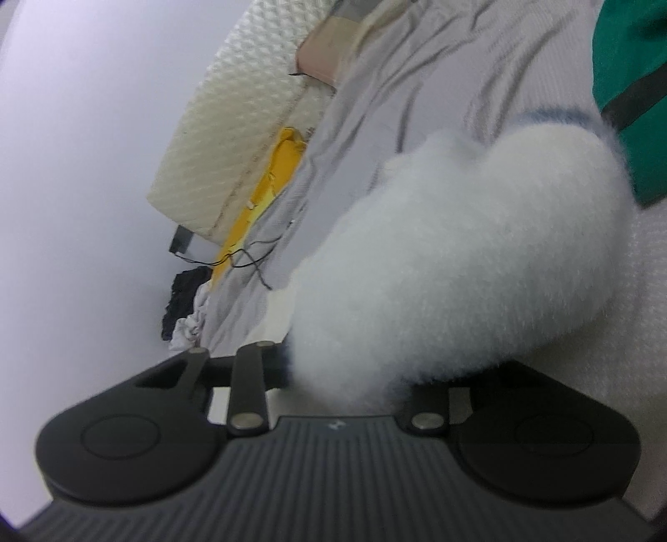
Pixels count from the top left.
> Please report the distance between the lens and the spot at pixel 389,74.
23.2 inches.
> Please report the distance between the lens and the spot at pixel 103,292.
48.1 inches.
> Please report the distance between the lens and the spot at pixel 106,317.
44.9 inches.
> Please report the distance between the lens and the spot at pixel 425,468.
1.7 inches.
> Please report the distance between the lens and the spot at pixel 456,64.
15.1 inches.
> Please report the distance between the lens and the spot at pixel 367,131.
22.4 inches.
